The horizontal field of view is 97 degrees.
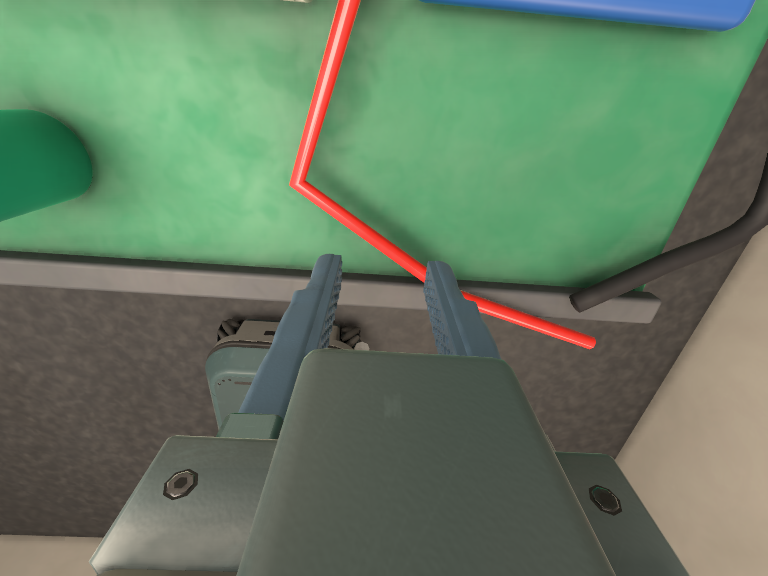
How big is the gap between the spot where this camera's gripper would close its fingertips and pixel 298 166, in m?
0.104

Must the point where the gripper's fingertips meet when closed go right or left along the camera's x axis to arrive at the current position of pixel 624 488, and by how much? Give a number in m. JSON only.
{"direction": "right", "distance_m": 0.041}

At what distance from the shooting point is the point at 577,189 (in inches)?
10.20

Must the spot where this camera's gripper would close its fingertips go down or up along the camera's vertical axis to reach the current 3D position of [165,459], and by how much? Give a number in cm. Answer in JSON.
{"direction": "down", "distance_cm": 3.5}

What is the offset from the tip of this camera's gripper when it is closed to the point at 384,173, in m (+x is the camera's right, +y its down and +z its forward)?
(0.001, -0.077, 0.084)

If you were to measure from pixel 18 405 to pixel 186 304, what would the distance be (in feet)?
3.087

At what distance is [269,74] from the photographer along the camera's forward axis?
222 millimetres

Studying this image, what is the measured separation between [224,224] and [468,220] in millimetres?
192

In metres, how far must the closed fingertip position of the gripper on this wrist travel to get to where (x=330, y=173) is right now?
0.120

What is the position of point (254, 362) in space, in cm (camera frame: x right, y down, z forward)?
(-38.0, 21.9, 100.5)

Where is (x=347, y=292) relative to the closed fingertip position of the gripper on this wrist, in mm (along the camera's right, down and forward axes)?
(-30, 11, 111)

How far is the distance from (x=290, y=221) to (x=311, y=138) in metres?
0.075

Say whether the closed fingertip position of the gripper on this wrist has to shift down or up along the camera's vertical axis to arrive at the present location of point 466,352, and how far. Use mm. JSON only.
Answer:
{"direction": "down", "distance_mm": 27}

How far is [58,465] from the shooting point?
5.179ft

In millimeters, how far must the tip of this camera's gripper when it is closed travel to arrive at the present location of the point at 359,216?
112

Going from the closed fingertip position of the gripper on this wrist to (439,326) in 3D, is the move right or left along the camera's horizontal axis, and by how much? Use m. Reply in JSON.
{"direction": "right", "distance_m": 0.021}

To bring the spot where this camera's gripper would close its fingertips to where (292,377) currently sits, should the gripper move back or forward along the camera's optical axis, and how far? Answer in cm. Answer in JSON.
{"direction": "back", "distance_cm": 8.0}

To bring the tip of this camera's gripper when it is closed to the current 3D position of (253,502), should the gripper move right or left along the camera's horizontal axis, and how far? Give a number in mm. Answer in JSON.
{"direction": "left", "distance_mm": 19}

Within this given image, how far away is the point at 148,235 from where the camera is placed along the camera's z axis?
274 mm

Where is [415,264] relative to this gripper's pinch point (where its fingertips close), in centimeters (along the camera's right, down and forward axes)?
(2.4, -1.0, 8.9)
